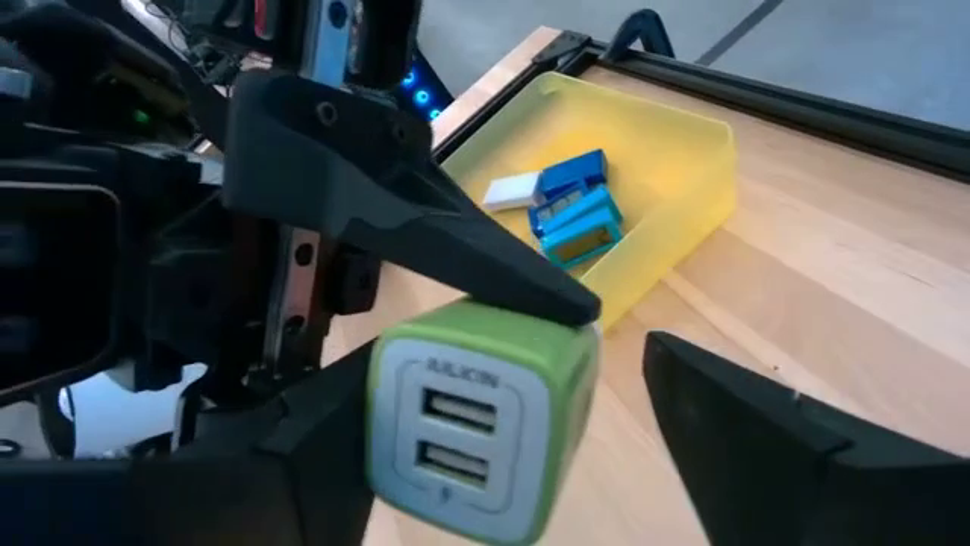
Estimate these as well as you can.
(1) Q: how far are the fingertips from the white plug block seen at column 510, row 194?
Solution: The white plug block seen at column 510, row 194 is 40.7 centimeters away.
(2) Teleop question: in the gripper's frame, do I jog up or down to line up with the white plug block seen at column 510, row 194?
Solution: In the gripper's own frame, pointing straight at the white plug block seen at column 510, row 194 requires the gripper to move down.
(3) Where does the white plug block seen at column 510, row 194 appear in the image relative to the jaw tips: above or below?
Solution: The white plug block seen at column 510, row 194 appears above the jaw tips in the image.
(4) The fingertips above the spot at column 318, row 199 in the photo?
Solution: No.
